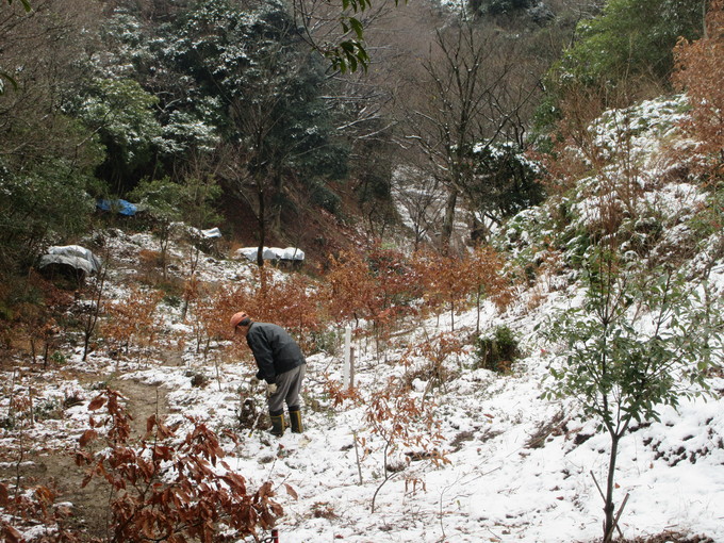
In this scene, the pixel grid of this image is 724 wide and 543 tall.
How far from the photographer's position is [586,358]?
2977 mm

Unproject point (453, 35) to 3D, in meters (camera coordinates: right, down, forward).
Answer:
(3.95, -10.24, 23.69)

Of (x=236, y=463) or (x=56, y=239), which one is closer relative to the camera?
(x=236, y=463)

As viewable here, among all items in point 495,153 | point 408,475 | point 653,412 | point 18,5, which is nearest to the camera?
point 653,412

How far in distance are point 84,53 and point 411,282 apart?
14446mm

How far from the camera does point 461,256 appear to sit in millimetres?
14953

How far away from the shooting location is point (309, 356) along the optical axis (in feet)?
31.7

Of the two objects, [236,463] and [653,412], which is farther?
[236,463]

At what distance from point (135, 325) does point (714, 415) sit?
9.08 metres

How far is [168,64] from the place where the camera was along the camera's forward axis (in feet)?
73.4

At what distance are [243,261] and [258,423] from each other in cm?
1355

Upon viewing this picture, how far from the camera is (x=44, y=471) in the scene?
17.3 ft

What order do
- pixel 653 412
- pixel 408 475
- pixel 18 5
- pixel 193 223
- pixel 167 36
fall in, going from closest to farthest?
pixel 653 412 < pixel 408 475 < pixel 18 5 < pixel 193 223 < pixel 167 36

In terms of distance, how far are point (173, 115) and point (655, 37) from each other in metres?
16.6

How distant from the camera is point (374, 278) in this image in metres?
11.0

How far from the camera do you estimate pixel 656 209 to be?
796cm

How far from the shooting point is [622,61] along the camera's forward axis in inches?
559

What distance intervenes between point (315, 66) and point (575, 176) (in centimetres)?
1608

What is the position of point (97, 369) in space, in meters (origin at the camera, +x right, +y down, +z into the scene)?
(-4.37, 1.63, 9.02)

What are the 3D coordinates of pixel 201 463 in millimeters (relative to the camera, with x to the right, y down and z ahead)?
(-691, 829, 2352)

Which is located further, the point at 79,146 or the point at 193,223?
the point at 193,223

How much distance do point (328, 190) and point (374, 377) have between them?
18.7 m

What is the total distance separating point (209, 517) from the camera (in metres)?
2.39
